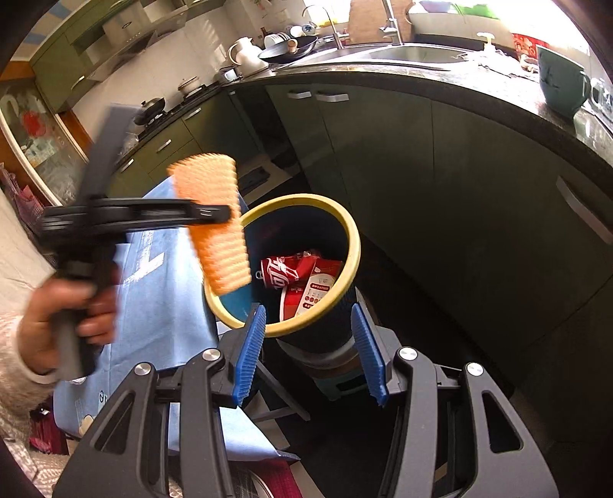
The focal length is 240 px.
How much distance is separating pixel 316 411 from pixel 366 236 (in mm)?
756

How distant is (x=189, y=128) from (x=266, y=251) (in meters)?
1.616

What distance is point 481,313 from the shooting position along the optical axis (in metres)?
0.517

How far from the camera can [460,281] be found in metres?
0.546

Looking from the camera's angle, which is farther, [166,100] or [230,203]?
[166,100]

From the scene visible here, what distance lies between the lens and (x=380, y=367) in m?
0.072

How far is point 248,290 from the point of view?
417 millimetres

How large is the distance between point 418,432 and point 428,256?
2.244 feet

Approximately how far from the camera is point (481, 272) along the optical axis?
441 mm

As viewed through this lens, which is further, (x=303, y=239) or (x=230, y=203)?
(x=303, y=239)

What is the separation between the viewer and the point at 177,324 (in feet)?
0.809

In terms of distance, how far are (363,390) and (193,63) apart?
104.58 inches

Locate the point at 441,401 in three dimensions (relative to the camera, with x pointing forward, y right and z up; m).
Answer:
(0.062, 0.050, -0.054)

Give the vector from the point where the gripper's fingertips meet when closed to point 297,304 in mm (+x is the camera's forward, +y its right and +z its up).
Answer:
(272, -13, -53)

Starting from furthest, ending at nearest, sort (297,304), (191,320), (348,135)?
(348,135) → (297,304) → (191,320)

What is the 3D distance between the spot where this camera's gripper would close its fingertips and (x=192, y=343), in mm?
190

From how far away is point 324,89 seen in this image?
0.526 metres

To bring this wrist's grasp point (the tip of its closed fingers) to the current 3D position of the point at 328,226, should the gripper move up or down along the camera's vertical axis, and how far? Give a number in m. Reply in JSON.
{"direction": "up", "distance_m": 0.077}

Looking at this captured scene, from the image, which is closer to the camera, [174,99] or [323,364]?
[323,364]

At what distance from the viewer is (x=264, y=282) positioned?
0.418 m

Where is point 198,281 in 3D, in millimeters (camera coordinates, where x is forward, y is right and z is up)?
(324, -158, -43)

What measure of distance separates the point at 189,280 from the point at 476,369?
0.335 meters

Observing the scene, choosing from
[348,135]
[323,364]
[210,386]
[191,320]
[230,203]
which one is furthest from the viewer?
[348,135]

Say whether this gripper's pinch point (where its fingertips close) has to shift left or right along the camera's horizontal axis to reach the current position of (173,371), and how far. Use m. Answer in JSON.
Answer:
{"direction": "left", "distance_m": 0.051}

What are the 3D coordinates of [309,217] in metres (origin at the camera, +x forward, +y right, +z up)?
(0.387, 0.008, 0.058)

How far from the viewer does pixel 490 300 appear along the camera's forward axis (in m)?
0.451

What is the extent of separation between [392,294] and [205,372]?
0.905m
